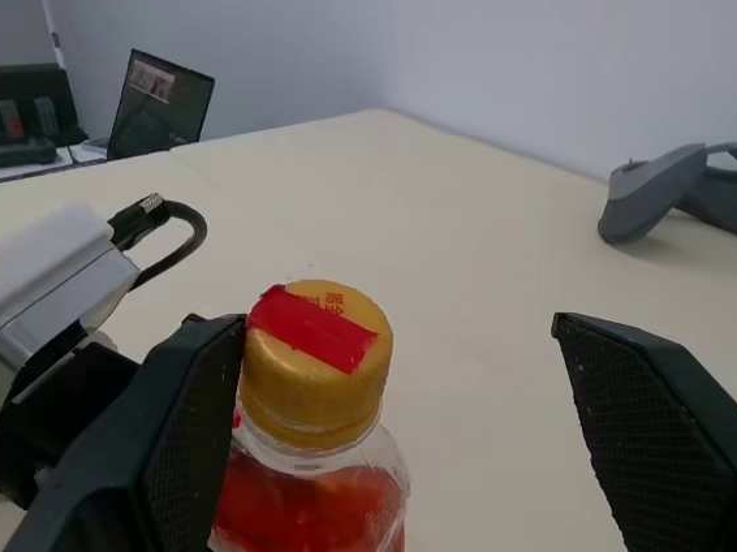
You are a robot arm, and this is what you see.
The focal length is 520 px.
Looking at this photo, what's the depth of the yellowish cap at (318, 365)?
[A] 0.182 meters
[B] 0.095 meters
[B]
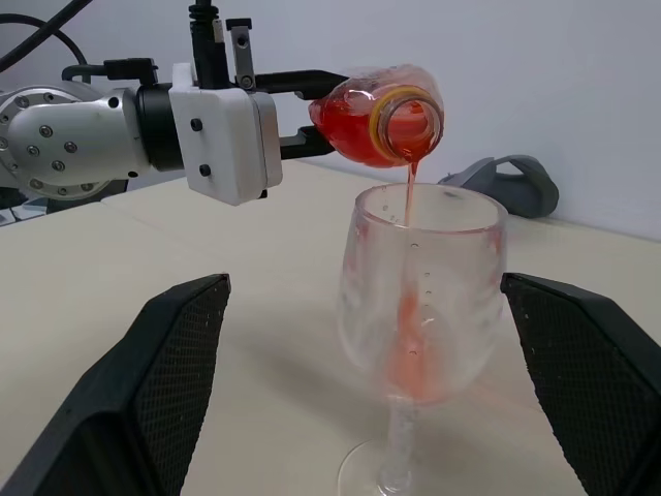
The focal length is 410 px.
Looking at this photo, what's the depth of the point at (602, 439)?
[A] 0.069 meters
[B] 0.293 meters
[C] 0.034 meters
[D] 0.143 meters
[A]
